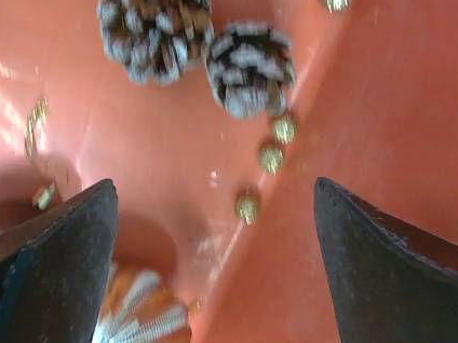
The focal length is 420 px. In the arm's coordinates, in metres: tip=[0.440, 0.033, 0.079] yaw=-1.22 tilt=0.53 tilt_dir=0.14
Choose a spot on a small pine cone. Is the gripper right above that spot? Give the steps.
Small pine cone: pixel (155, 8)
Where the gripper would land: (197, 128)
Error right in the image: about -0.017 m
Error up in the image: about 0.062 m
Image right, in the arm's axes = (cos(yaw), sin(yaw)) = (cos(-1.22), sin(-1.22)) = (0.344, -0.939)
Image up, in the arm's axes = (-sin(yaw), cos(yaw)) = (0.939, 0.344)
Move = error right * image right + error up * image up = -0.017 * (0.344, -0.939) + 0.062 * (0.939, 0.344) = (0.052, 0.037) m
Goal = tip + move = (0.440, 0.033) + (0.052, 0.037) = (0.492, 0.070) m
Distance to move = sqrt(0.052^2 + 0.037^2) = 0.064 m
Lined up (within 0.02 m)? 0.064 >= 0.02, so no
